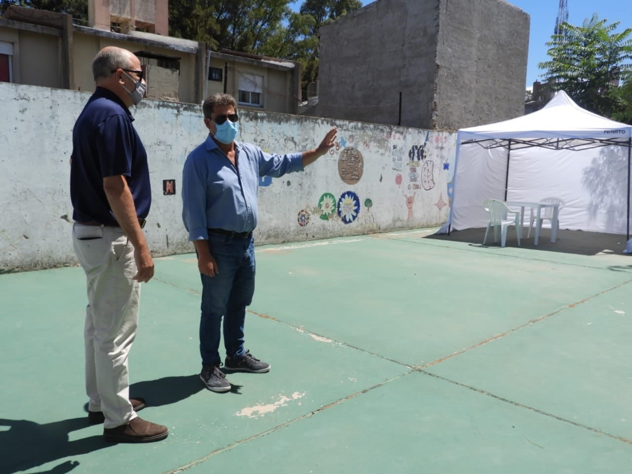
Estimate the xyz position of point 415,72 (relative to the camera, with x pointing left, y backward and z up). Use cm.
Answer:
(-282, -1463, 467)

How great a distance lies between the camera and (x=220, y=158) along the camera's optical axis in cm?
307

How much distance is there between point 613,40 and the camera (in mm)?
18891

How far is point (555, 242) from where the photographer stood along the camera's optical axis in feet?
34.7

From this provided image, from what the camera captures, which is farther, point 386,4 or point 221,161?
point 386,4

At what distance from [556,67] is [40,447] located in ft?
73.0

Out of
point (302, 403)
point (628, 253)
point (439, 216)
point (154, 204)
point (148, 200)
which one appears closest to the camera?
point (148, 200)

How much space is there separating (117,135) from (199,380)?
172 cm

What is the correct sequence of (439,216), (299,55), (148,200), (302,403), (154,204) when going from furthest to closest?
(299,55), (439,216), (154,204), (302,403), (148,200)

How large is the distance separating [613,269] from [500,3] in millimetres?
11053

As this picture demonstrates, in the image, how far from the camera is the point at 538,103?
27328mm

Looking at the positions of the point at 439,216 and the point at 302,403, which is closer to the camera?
the point at 302,403

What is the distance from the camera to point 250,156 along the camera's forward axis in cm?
329

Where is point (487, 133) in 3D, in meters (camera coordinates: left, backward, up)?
(-3.29, -9.91, 1.98)

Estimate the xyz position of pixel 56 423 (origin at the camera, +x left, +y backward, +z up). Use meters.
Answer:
(1.37, -2.72, -0.98)

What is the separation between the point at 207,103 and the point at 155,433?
1866mm

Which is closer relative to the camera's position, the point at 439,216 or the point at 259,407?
the point at 259,407

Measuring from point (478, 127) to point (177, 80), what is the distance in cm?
826

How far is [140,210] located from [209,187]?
1.85 feet

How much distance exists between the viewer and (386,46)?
50.4 ft

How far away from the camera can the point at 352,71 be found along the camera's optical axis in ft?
54.0

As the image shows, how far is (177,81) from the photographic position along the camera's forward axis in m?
14.1

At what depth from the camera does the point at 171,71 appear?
14.0 meters
